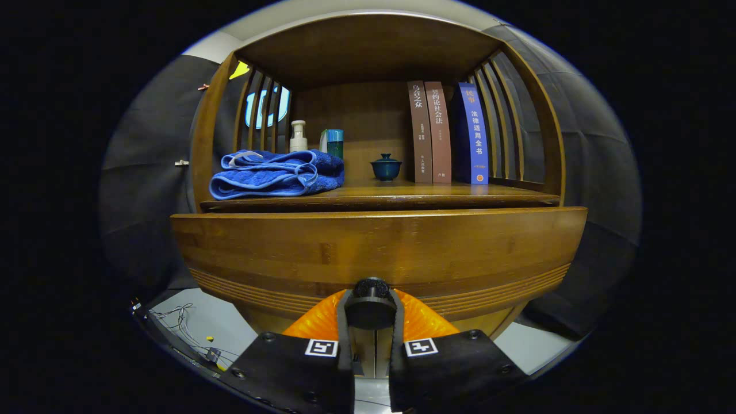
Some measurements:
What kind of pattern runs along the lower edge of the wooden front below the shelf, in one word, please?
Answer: Grooves
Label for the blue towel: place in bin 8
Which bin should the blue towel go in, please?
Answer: Bin 8
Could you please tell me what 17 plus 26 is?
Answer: 17 plus 26 is 43.
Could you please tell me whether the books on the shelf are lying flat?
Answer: No, the books are standing upright.
is the camera less than 18 centimetres away from the teal box seen at 333,142
Answer yes or no.
Answer: No
At what distance from the camera does the blue book seen at 475,135 appear in centimetres? No need to be exact.
Answer: About 30 centimetres
How far away from the viewer does the small dark blue lidded cup seen at 386,167 sit in centimetres? No need to be exact.
Answer: About 40 centimetres
Which one's further back, the folded blue towel seen at 279,172 or the drawer seen at 379,253?
Answer: The folded blue towel
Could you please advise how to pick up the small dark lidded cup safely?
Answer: Grip it gently around the body and keep it upright so the lid doesn't slide off.
